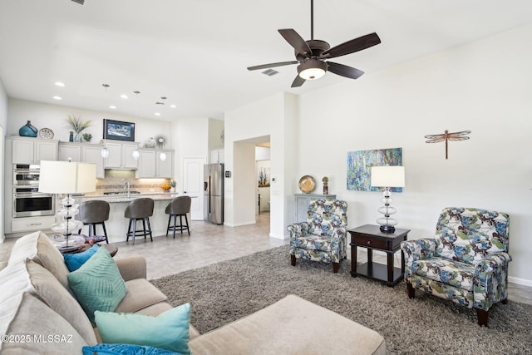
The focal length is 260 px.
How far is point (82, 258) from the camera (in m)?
1.861
